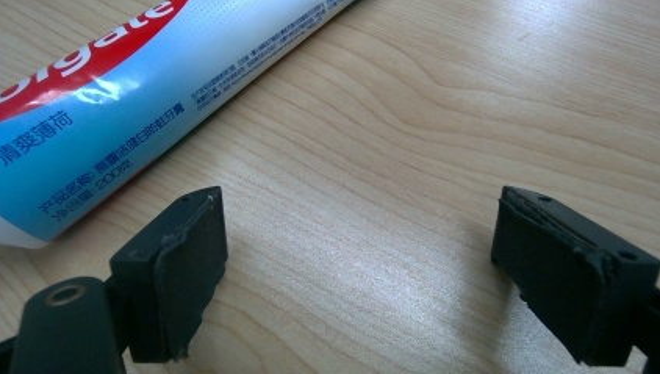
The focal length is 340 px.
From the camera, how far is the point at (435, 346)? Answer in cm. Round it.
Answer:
9 cm.
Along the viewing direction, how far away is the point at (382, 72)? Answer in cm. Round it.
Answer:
14 cm.
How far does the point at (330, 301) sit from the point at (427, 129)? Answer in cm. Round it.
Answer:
7 cm.
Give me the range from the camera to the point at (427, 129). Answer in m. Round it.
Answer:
0.13 m.
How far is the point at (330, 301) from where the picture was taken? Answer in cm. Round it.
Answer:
10 cm.
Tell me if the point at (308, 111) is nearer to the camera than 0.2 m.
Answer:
Yes.
